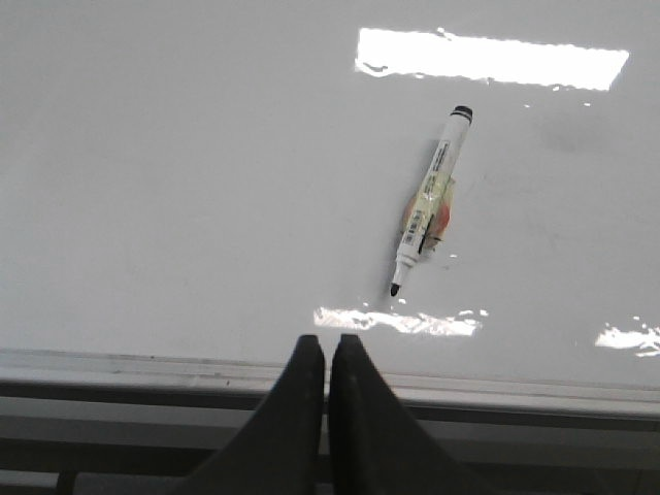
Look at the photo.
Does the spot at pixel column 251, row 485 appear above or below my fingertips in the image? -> below
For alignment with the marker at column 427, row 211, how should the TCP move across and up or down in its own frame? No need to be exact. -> right: 7 cm / down: 3 cm
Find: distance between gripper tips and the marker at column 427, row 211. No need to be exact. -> 22 cm
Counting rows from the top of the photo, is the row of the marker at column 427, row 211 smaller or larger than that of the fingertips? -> smaller
